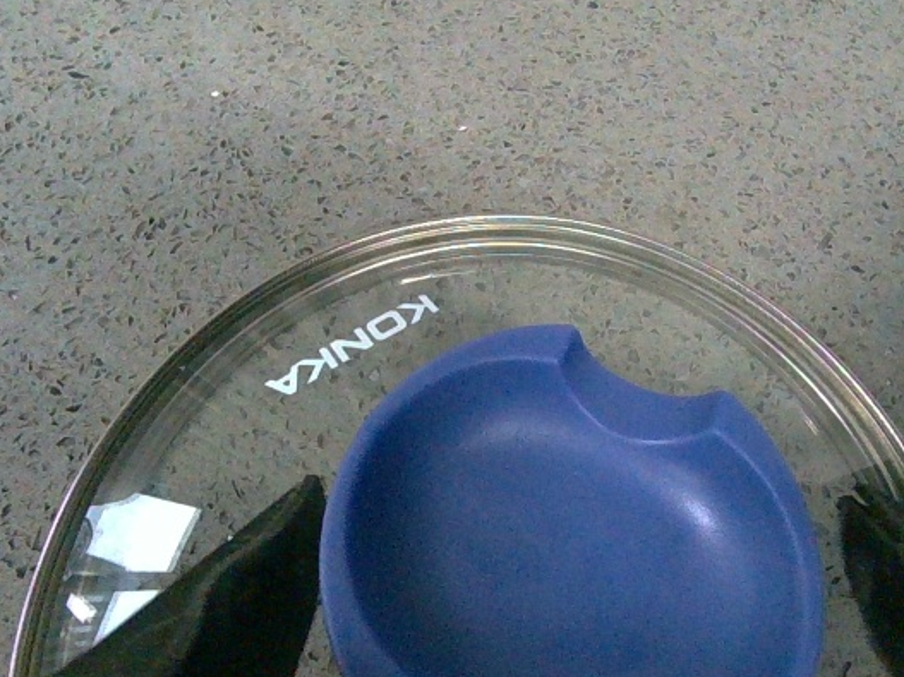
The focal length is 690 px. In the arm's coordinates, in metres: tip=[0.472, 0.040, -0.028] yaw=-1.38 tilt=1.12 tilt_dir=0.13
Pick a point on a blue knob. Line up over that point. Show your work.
Blue knob: pixel (570, 542)
Going straight down, the gripper lands at: (575, 505)
Gap right in the picture ≈ -0.004 m
Gap up in the picture ≈ -0.010 m
Picture right, in the arm's axes = (cos(yaw), sin(yaw)) = (cos(-1.38), sin(-1.38)) = (0.190, -0.982)
Picture up, in the arm's axes = (-sin(yaw), cos(yaw)) = (0.982, 0.190)
Move = gap right · picture right + gap up · picture up = -0.004 · (0.190, -0.982) + (-0.010) · (0.982, 0.190) = (-0.011, 0.002) m
Goal = tip + move = (0.472, 0.040) + (-0.011, 0.002) = (0.461, 0.042) m
Distance to move = √((-0.011)² + 0.002²) = 0.011 m
Lined up to begin with (within 0.02 m)? 0.011 < 0.02, so yes
